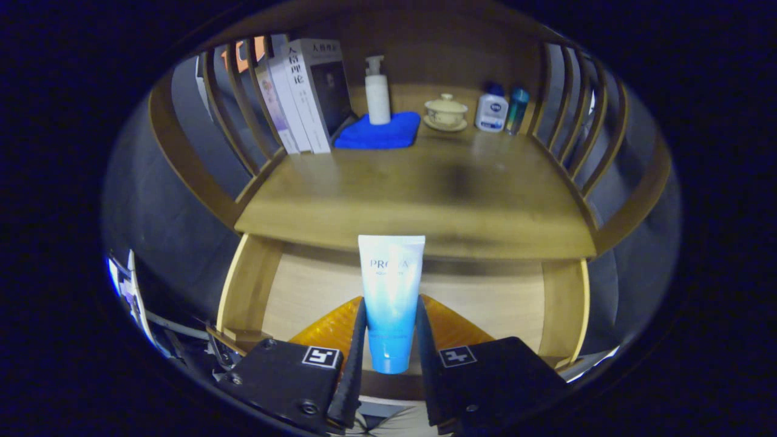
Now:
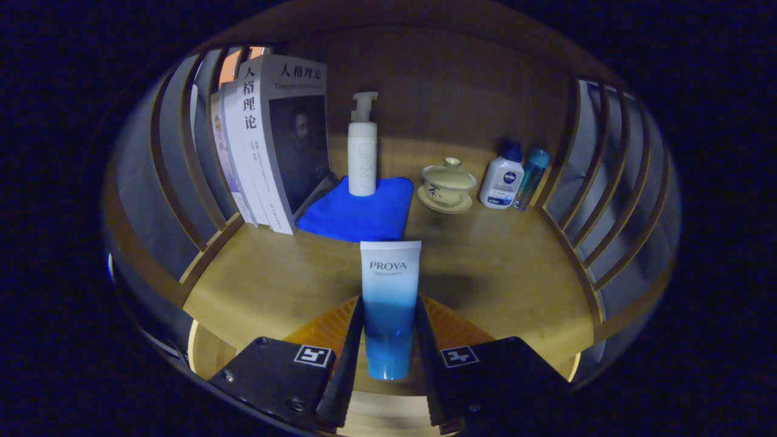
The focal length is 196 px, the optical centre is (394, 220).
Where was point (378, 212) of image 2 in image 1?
[394, 133]
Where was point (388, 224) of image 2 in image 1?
[403, 136]
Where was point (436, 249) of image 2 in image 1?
[438, 149]
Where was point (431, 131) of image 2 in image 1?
[428, 78]
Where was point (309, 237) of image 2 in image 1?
[344, 151]
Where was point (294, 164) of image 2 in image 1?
[329, 106]
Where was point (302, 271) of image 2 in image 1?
[344, 167]
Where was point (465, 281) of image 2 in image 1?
[460, 166]
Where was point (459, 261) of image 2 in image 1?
[455, 156]
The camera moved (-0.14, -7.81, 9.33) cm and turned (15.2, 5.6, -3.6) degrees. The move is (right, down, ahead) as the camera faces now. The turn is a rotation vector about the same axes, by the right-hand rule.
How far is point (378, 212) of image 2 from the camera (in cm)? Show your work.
In image 1: (394, 133)
Lens distortion: too large to triangulate
Depth ≈ 23.0 cm
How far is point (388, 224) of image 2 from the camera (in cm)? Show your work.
In image 1: (403, 136)
Lens distortion: too large to triangulate
Depth ≈ 22.0 cm
